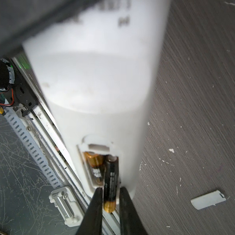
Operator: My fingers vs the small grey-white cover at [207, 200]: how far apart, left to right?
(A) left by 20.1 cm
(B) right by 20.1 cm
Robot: (B) right by 20.1 cm
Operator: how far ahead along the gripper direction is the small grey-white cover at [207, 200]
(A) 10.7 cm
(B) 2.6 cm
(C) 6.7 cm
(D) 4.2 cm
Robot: (A) 10.7 cm
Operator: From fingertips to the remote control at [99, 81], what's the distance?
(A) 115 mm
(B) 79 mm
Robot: (B) 79 mm
